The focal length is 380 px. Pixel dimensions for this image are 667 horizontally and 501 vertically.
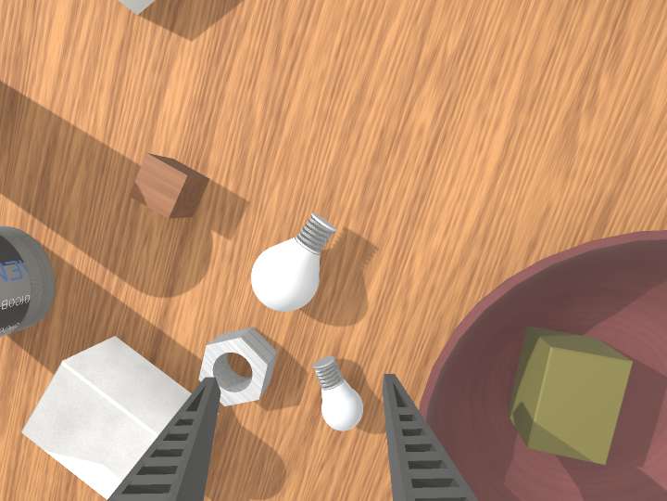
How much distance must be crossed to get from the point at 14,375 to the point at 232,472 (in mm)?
142

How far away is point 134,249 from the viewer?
0.21 metres

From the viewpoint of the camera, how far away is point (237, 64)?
0.19m

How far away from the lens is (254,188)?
192 millimetres

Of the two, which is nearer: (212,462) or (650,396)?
(650,396)

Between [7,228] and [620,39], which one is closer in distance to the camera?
[620,39]

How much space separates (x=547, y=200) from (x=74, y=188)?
0.784 feet

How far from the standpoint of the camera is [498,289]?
0.437 feet

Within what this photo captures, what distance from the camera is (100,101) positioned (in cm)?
19.9

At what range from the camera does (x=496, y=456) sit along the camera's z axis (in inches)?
7.12

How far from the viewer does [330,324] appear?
195mm

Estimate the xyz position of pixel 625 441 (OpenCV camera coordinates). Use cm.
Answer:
(13.5, 8.8, 17.6)

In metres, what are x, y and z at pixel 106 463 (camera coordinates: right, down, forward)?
(-0.107, 0.100, 0.180)

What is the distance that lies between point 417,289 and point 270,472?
0.13m

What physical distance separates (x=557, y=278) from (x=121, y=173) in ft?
0.70

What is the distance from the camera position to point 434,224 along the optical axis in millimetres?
182
